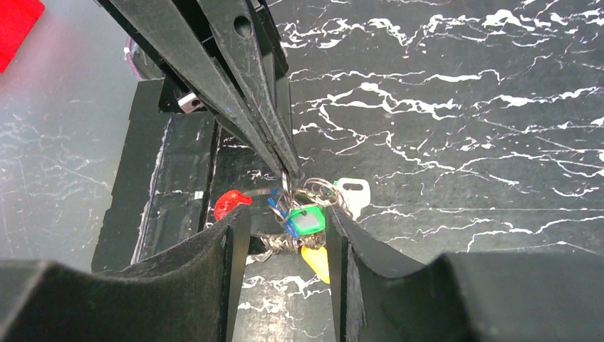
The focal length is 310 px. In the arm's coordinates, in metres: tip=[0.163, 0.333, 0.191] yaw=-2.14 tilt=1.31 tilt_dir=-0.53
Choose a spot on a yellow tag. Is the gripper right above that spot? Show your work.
Yellow tag: at (315, 256)
Where the gripper would land: (316, 263)
Error right in the picture: about -0.001 m
Error up in the picture: about 0.007 m
Picture right, in the arm's axes = (cos(yaw), sin(yaw)) = (cos(-2.14), sin(-2.14)) = (-0.539, -0.842)
Picture up, in the arm's axes = (-sin(yaw), cos(yaw)) = (0.842, -0.539)
Move = error right * picture right + error up * picture up = -0.001 * (-0.539, -0.842) + 0.007 * (0.842, -0.539) = (0.006, -0.003) m
Target = tip + move = (0.163, 0.333) + (0.006, -0.003) = (0.169, 0.330) m
Distance to move = sqrt(0.006^2 + (-0.003)^2) = 0.007 m
Lined up (within 0.02 m)? 0.007 < 0.02, so yes
